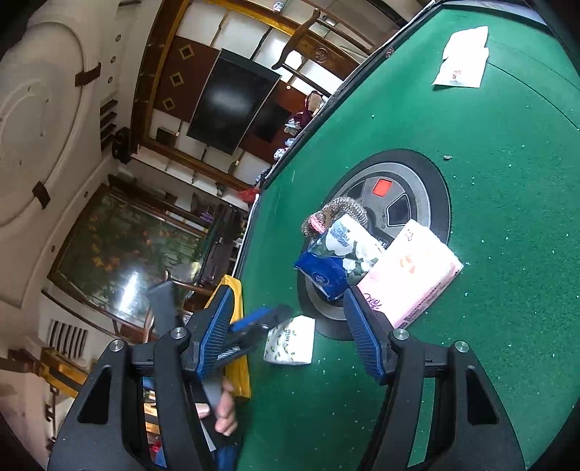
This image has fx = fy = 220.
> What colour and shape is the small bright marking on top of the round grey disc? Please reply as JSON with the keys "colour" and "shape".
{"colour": "red", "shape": "square"}
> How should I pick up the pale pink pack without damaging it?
Grip its sides gently, without squeezing hard.
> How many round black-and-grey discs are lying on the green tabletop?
One
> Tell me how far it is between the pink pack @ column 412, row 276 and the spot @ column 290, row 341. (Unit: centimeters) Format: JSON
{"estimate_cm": 14.2}
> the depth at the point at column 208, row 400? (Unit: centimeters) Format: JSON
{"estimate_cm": 17.4}
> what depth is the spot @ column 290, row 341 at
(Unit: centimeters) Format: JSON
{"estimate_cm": 21.3}
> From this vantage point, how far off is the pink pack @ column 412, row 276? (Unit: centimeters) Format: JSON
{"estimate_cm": 12.7}
